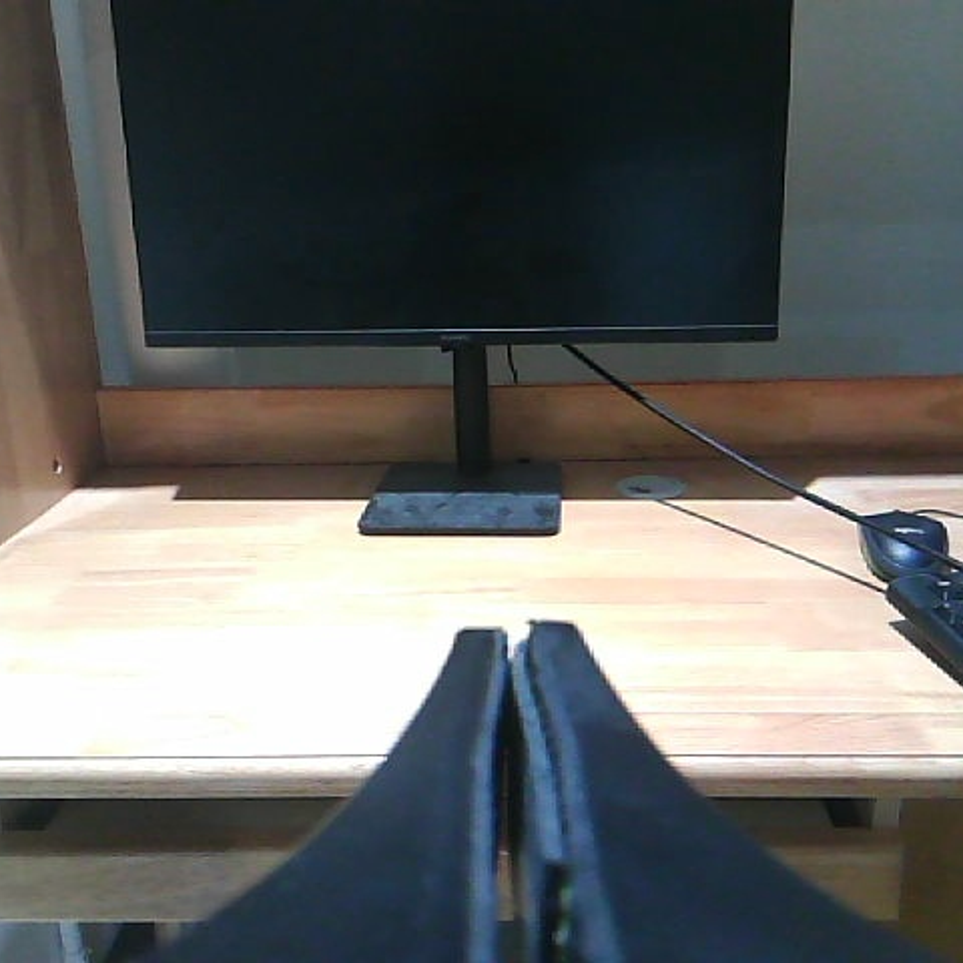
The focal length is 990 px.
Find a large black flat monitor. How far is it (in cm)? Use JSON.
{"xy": [456, 161], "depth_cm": 79.7}
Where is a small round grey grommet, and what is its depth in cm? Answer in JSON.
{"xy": [653, 486], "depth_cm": 94.2}
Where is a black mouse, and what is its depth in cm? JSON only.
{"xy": [907, 542], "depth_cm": 72.8}
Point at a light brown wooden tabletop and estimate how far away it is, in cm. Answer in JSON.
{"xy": [233, 624], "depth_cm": 68.5}
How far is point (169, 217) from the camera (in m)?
0.809
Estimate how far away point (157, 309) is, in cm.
83.0
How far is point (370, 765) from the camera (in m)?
0.532
